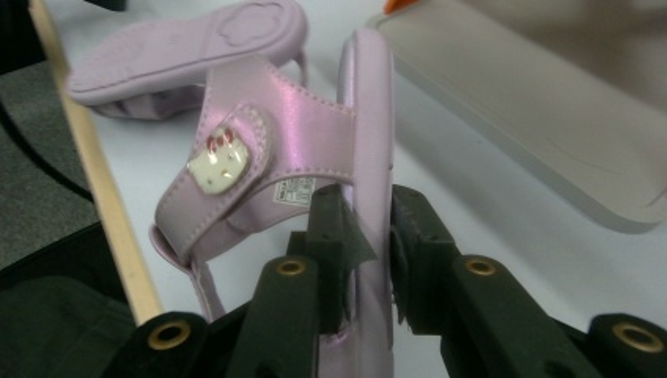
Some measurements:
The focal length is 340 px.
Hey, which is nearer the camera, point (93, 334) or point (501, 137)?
Point (501, 137).
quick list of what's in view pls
two sandals, gripper jaws, table, pale tray or bin, carpet, dark cable
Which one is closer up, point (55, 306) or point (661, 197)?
Point (661, 197).
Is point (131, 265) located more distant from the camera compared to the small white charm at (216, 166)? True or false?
True.
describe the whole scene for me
A black gripper is holding a light purple child's sandal by its sole, above or on a white table with a light wood edge. A second matching sandal lies behind it with its sole showing. Part of a pale tray or bin is on the right, and grey carpet shows at the left.
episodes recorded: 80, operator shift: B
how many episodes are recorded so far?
80 episodes
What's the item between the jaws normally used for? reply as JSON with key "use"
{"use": "worn on the foot as a shoe"}
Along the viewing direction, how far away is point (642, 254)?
0.179 meters.
